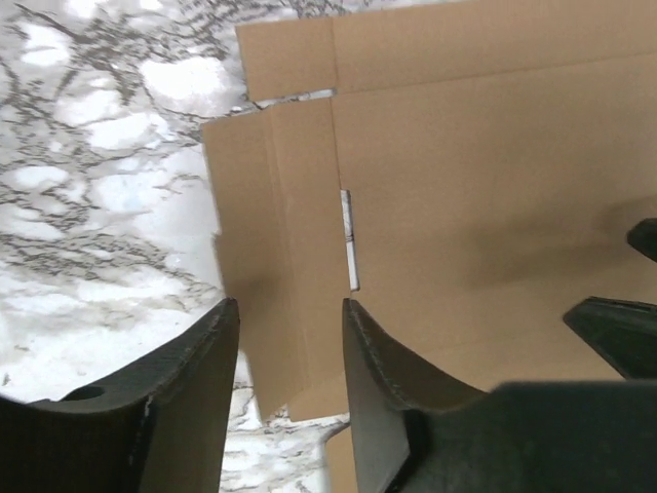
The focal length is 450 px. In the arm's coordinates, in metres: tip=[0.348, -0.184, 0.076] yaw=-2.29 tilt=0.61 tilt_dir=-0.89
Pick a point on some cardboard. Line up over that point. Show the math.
Cardboard: at (529, 122)
Going straight down, the gripper lands at: (279, 258)
Offset right in the image: about 0.115 m
Offset up in the image: about 0.060 m
Image right, in the arm's axes = (cos(yaw), sin(yaw)) = (cos(-2.29), sin(-2.29)) = (-0.659, -0.752)
Image up, in the arm's axes = (-sin(yaw), cos(yaw)) = (0.752, -0.659)
Move = offset right * image right + offset up * image up = 0.115 * (-0.659, -0.752) + 0.060 * (0.752, -0.659) = (-0.031, -0.126) m
New position = tip + move = (0.348, -0.184) + (-0.031, -0.126) = (0.317, -0.310) m
Length of the move = sqrt((-0.031)^2 + (-0.126)^2) = 0.130 m
Lined up already (within 0.02 m)? 0.130 >= 0.02, so no
